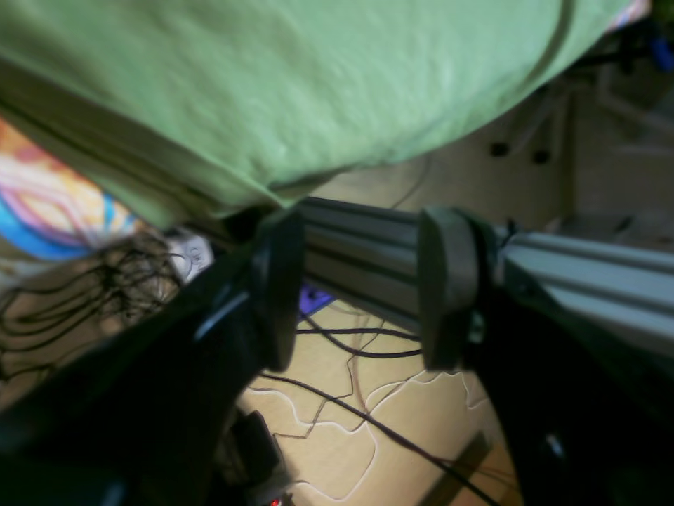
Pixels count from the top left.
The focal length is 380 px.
estimated 3D distance, the surface at x=93, y=234 to the surface at x=152, y=33 (centimetres):
5.3
the green fabric @ x=268, y=92 observed depth (centimetres):
12.3
nearer to lens (the surface at x=260, y=48 / the surface at x=444, y=107):
surface at x=260, y=48
estimated depth of the surface at x=564, y=298 (centimetres):
16.3
the green fabric @ x=268, y=92 to the surface at x=514, y=140 straight line (centimetres):
175.0
depth to the surface at x=514, y=140 (centimetres):
161.4
the surface at x=93, y=234 depth estimate (centimetres):
10.3
